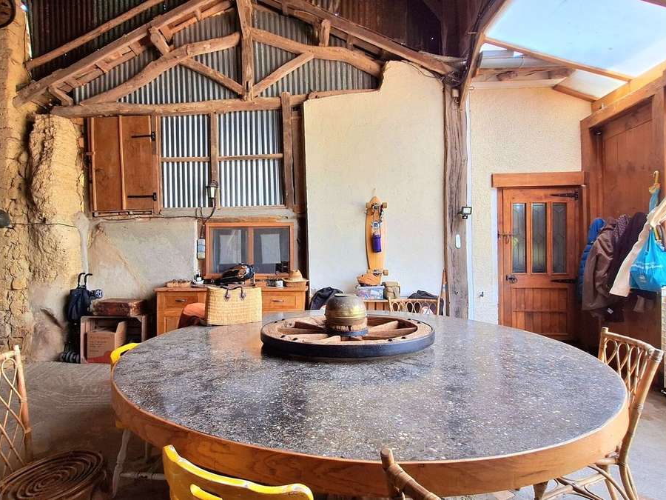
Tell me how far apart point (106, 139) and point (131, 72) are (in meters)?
1.03

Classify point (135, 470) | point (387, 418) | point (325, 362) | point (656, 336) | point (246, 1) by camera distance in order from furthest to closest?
point (246, 1), point (656, 336), point (135, 470), point (325, 362), point (387, 418)

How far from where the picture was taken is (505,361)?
1637 millimetres

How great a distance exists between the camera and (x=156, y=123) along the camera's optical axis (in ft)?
16.9

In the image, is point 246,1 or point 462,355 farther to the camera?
point 246,1

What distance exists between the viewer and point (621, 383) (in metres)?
1.41

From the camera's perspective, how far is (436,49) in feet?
17.5

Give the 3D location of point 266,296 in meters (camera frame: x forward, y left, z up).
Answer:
(4.76, 0.87, -0.59)

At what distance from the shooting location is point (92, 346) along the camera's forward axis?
4607mm

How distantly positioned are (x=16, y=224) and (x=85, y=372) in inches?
86.5

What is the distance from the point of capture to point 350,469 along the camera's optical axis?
85 cm

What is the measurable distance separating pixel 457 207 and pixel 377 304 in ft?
5.24

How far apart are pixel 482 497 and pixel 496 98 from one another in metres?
4.57

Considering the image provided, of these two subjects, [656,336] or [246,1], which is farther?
[246,1]

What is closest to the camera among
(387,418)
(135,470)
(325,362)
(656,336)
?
(387,418)

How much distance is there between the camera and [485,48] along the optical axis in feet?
15.4

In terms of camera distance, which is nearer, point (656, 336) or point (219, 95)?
point (656, 336)

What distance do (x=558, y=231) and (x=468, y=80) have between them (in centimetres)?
225

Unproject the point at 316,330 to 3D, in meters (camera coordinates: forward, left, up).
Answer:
(2.04, 0.10, -0.43)

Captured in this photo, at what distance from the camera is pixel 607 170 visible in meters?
4.90

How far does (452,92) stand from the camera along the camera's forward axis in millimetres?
4954

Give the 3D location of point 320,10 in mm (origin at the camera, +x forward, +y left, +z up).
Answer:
(4805, 174, 3029)

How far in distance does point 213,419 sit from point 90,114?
561 centimetres
